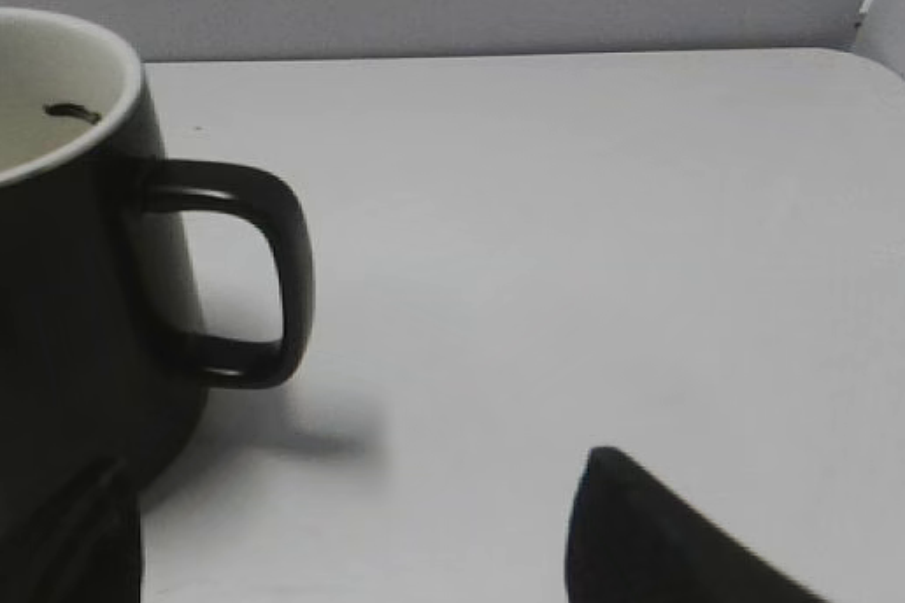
Question: With 9 cm more along my pointing direction, would I still be short of the handle?
Answer: Nope.

Question: How far should I advance the hand so its fingertips are level with the black mug?
Answer: It's 4.3 cm.

Question: wrist camera: gripper needs up or down to point at the handle?
Answer: Up, as the camera sees it.

Question: The handle sits on which side of the fingers, left or right?
Answer: Left.

Question: Could you work out how far sideways the hand needs to shift to line up with the black mug?
Answer: Probably 6.2 cm left.

